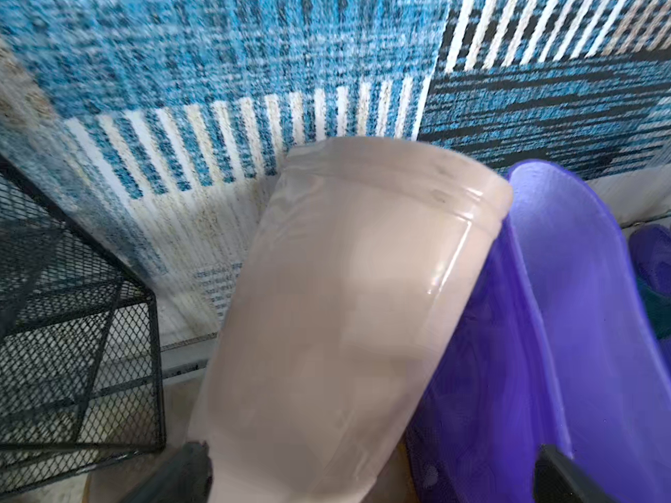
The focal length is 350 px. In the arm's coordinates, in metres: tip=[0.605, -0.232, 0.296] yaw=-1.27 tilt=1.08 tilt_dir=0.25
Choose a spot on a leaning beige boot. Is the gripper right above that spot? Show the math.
Leaning beige boot: at (349, 295)
Where the gripper would land: (362, 478)
Offset right in the picture ≈ -0.008 m
Offset up in the picture ≈ 0.048 m
Picture right, in the arm's axes = (cos(yaw), sin(yaw)) = (cos(-1.27), sin(-1.27)) = (0.296, -0.955)
Picture up, in the arm's axes = (-sin(yaw), cos(yaw)) = (0.955, 0.296)
Move = offset right * picture right + offset up * picture up = -0.008 * (0.296, -0.955) + 0.048 * (0.955, 0.296) = (0.043, 0.022) m
New position = tip + move = (0.605, -0.232) + (0.043, 0.022) = (0.648, -0.210) m
Length of the move = sqrt(0.043^2 + 0.022^2) = 0.048 m
Lined up (within 0.02 m)? 0.048 >= 0.02, so no
